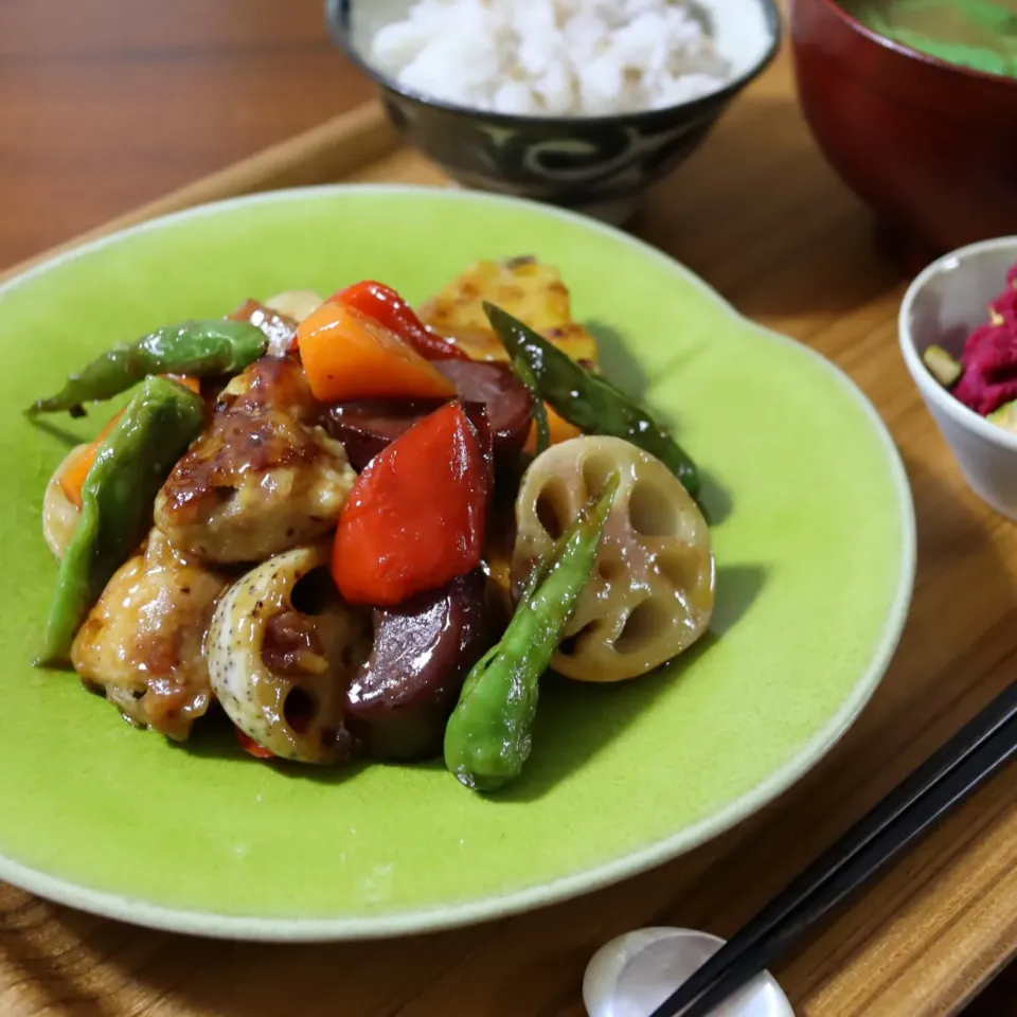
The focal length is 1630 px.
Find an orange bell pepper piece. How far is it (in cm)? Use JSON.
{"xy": [362, 359], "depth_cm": 39.7}
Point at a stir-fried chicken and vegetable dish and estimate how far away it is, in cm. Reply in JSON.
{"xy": [373, 523], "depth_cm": 37.8}
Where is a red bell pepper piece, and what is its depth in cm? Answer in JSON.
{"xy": [416, 513], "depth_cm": 38.0}
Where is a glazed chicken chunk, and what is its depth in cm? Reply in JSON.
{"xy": [256, 471], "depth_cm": 37.7}
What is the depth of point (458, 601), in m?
0.378
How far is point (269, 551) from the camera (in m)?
0.386
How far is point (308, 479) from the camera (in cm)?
38.4
